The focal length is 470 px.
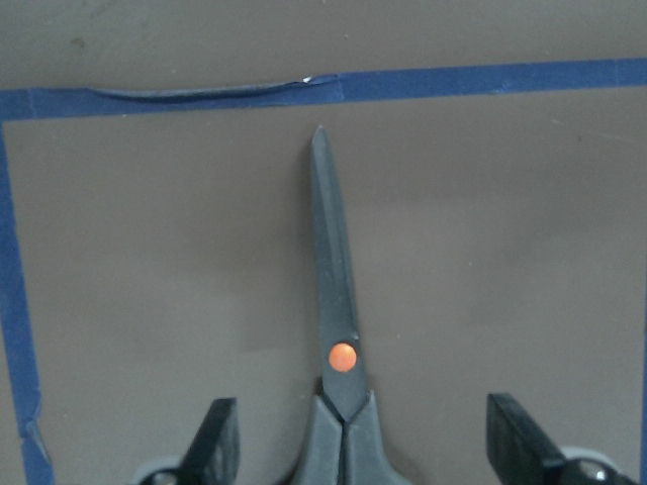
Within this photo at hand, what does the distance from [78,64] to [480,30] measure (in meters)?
0.14

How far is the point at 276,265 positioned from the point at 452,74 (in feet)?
0.30

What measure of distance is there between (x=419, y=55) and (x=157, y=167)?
3.90 inches

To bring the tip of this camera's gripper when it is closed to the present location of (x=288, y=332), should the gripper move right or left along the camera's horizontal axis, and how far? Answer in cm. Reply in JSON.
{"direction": "left", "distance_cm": 2.6}

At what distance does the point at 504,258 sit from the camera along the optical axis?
177 millimetres

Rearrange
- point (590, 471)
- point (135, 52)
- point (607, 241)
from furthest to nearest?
point (607, 241) > point (135, 52) > point (590, 471)

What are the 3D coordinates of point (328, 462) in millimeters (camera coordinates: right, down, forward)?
(1, 79, 169)

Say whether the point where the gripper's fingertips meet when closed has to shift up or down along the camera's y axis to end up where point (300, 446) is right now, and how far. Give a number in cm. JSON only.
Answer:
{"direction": "down", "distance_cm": 1.9}

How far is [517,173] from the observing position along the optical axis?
0.569 ft

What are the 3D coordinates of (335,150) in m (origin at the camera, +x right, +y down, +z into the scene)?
(0.004, -0.033, 0.166)

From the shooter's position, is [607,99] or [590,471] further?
[607,99]

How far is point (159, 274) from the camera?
0.17 meters

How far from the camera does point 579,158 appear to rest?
0.574 ft

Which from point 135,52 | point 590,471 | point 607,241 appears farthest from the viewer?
point 607,241

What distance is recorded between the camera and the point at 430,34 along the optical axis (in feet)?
0.54

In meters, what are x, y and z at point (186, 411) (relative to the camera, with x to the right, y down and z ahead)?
(-0.051, 0.062, 0.173)

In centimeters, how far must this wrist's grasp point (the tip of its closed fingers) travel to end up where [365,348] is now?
2.5

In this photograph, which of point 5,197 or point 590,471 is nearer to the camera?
point 590,471

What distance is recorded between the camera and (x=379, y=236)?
0.564ft

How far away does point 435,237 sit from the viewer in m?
0.17

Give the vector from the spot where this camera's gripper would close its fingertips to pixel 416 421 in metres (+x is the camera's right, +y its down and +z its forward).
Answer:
(0.023, 0.011, 0.022)

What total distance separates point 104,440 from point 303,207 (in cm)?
11.2

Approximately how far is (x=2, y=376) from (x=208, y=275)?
0.08 metres

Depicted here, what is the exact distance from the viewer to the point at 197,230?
165 millimetres

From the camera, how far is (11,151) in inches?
6.15

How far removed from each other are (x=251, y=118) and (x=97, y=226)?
0.213 ft

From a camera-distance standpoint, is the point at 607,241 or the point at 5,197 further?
the point at 607,241
